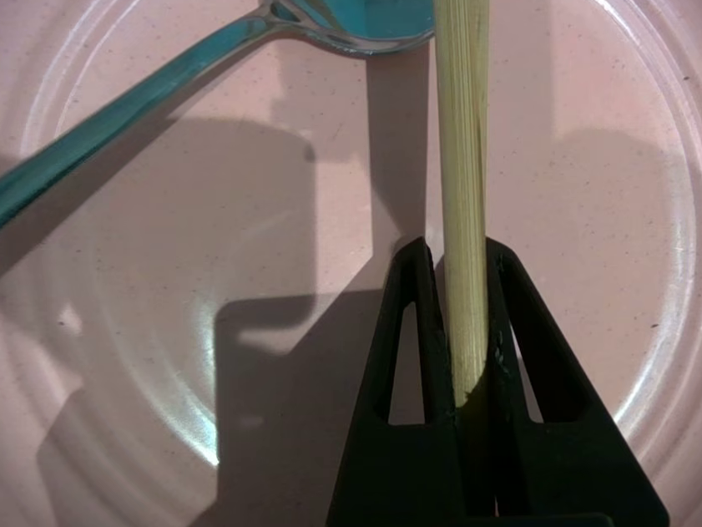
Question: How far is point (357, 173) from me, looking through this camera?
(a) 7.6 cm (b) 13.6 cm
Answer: (b) 13.6 cm

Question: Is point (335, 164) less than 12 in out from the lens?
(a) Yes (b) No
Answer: (a) Yes

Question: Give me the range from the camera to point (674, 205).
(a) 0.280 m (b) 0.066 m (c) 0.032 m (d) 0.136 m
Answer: (d) 0.136 m

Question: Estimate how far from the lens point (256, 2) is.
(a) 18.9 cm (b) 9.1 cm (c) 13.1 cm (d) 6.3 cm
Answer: (c) 13.1 cm

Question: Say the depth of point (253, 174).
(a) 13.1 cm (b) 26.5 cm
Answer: (a) 13.1 cm

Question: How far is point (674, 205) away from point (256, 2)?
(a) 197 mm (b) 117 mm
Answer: (b) 117 mm

